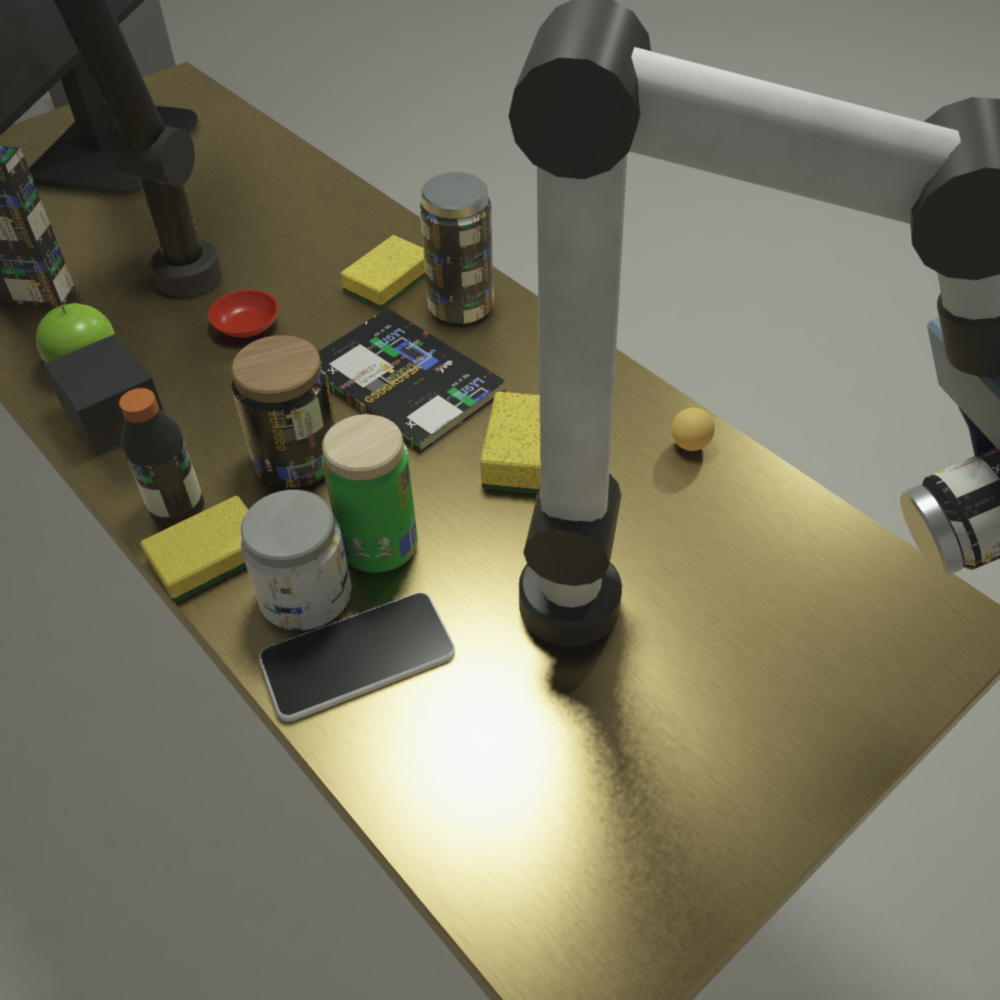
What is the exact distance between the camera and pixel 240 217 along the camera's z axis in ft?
4.436

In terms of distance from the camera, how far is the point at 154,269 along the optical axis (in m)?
1.225

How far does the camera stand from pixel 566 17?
0.562 metres

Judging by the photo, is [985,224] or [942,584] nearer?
[985,224]

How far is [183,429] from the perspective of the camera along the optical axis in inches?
42.91

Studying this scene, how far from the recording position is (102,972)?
1618 millimetres

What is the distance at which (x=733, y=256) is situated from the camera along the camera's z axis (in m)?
2.837

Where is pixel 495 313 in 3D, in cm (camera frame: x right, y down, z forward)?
(-0.5, -21.5, 120.9)

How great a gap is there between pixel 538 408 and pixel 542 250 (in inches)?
16.12

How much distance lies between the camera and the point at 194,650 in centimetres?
201.4

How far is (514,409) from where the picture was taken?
41.07 inches

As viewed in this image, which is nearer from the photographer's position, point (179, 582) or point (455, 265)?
point (179, 582)

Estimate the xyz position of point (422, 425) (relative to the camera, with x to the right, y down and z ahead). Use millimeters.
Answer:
(-79, -76, 1066)

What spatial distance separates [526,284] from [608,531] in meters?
2.042

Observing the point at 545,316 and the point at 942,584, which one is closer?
the point at 545,316

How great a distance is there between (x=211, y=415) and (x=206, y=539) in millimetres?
199

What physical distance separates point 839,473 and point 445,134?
5.729 ft
